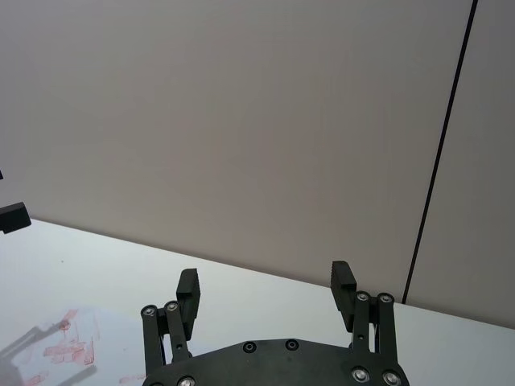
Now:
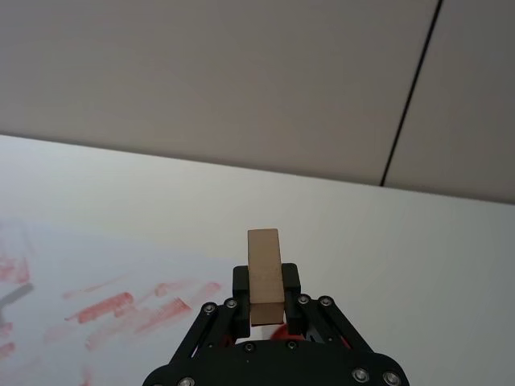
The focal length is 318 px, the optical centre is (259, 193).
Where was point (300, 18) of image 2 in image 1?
[329, 164]
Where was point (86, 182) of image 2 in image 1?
[147, 278]
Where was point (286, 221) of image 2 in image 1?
[313, 330]
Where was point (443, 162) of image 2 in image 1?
[460, 286]
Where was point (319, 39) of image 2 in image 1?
[345, 179]
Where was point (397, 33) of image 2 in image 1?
[406, 179]
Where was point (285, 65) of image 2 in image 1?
[317, 196]
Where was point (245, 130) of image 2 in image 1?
[282, 244]
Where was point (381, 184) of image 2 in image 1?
[403, 301]
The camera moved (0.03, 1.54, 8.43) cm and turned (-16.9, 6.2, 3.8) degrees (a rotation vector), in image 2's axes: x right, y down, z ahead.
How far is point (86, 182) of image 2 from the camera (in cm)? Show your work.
In image 1: (147, 278)
Lens distortion: small
With the camera's turn undone = (147, 278) rotated by (16.9, -6.2, -3.8) degrees = (115, 192)
Disparity in x = 115 - 86 = 29 px
Pixels from centre = 115 - 259 = -144 px
Depth = (focal length * move right - pixels from centre * move ahead) / disparity = (318 * 0.03 - (-144) * 8.43) / 29 = (9.54 - (-1213.92)) / 29 = 1223.46 / 29 = 42.2 cm
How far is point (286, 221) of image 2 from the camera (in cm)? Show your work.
In image 1: (313, 330)
Lens distortion: small
With the camera's turn undone = (313, 330) rotated by (16.9, -6.2, -3.8) degrees = (280, 225)
Disparity in x = 280 - 286 = -6 px, too small to triangulate
Estimated depth: about 38.7 cm
